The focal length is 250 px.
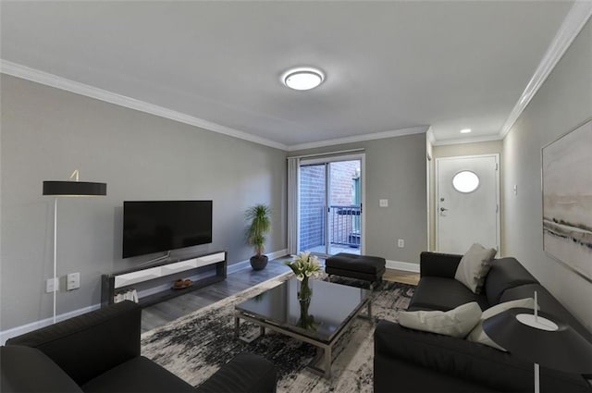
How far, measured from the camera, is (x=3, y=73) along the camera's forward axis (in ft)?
7.47

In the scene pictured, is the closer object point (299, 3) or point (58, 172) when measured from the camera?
point (299, 3)

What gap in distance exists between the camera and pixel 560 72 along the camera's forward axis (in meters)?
2.01

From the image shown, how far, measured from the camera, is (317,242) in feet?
18.5

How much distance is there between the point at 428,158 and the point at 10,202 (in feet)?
18.5

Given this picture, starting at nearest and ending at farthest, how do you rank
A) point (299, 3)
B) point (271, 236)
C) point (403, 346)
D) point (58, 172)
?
1. point (403, 346)
2. point (299, 3)
3. point (58, 172)
4. point (271, 236)

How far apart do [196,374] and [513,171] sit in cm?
467

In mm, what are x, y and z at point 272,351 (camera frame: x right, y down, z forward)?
(-195, 1288, 2094)

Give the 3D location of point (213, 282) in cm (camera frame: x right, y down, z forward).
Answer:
(-121, 126, 369)

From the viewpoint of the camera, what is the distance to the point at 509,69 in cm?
238

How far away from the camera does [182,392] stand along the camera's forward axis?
3.69 ft

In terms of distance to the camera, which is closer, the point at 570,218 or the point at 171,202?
the point at 570,218

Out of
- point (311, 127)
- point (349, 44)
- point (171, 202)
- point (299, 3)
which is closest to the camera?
point (299, 3)

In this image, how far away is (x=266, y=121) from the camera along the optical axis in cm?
398

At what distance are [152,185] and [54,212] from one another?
100 cm

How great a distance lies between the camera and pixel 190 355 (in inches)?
80.5

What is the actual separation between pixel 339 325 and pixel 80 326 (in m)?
1.58

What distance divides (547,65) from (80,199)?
468 cm

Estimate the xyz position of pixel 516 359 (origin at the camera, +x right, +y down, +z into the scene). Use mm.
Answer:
(886, 654, 1015)

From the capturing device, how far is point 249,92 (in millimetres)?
2869

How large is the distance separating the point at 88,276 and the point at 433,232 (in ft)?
19.0

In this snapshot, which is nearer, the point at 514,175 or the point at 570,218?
the point at 570,218

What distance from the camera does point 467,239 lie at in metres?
5.08
